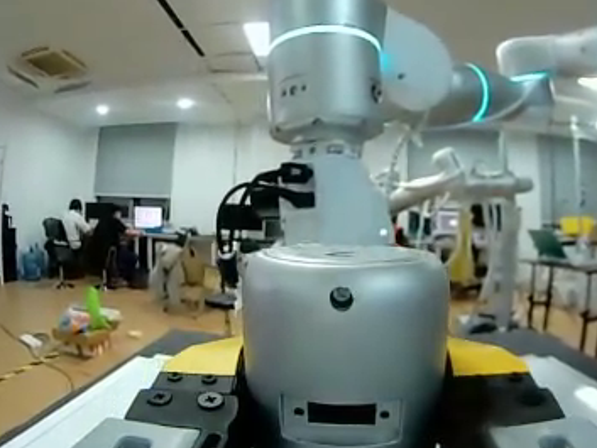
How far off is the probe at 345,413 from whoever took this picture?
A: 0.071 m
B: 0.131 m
A
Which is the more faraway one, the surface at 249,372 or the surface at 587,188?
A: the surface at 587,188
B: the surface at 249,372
A
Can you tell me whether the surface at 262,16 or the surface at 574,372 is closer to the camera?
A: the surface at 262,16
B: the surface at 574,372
B
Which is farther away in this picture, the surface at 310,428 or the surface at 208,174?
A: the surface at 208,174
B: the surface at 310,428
A
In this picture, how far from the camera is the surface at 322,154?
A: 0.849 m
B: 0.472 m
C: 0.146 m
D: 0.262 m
D
